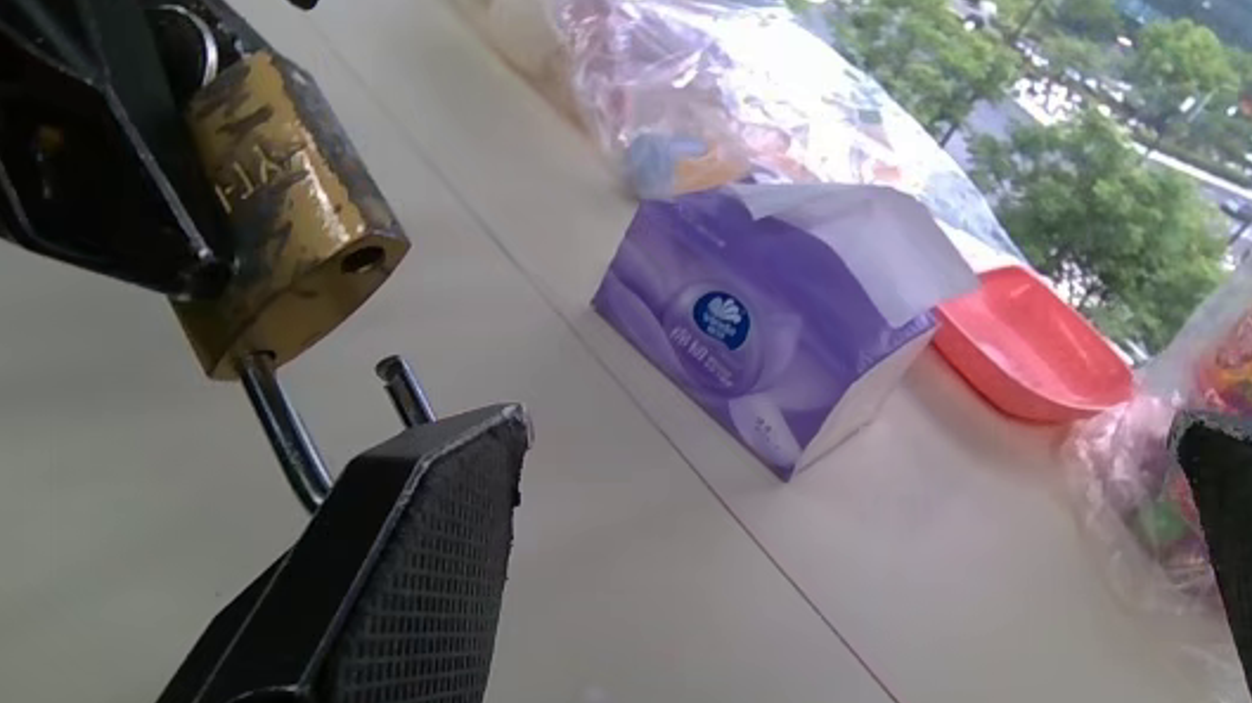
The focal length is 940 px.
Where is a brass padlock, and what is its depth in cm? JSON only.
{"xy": [320, 240], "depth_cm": 9.8}
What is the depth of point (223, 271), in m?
0.099
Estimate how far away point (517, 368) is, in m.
0.346
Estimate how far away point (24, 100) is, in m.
0.085
